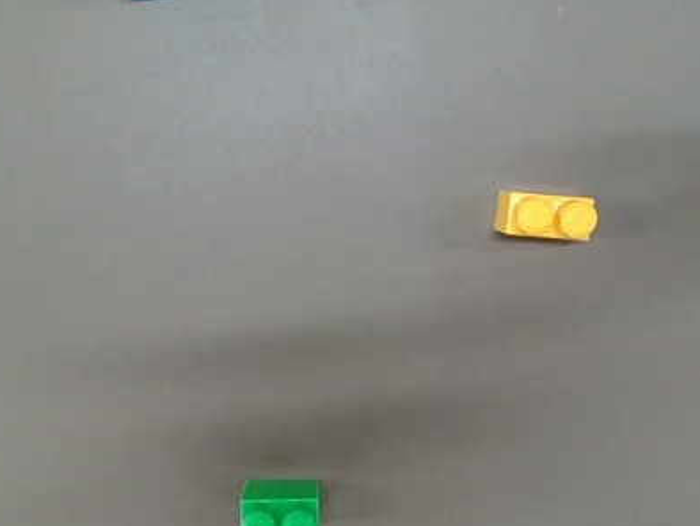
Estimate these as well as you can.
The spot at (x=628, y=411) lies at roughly 58 cm from the camera.
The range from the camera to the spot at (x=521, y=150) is 54 cm.
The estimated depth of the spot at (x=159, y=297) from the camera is 54 cm.
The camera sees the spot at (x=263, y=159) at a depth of 53 cm.
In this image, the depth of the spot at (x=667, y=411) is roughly 58 cm.
